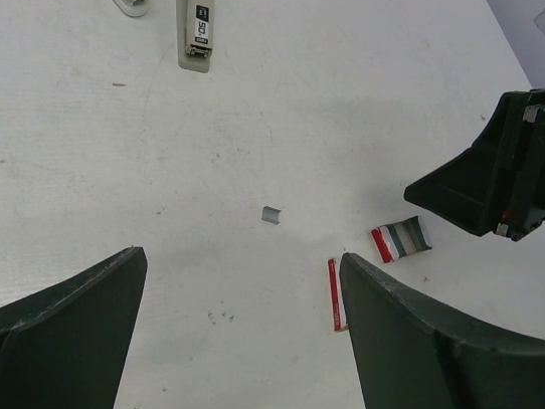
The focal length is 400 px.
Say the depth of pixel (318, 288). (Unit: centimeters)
Roughly 37.2 cm
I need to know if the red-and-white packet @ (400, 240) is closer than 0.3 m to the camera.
No
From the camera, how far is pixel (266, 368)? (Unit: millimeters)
Roughly 323 mm
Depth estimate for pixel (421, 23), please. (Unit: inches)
Roughly 25.2 in
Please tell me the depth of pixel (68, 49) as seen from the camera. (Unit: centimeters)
Roughly 35.6 cm
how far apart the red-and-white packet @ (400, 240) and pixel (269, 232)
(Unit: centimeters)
Roughly 15.2 cm
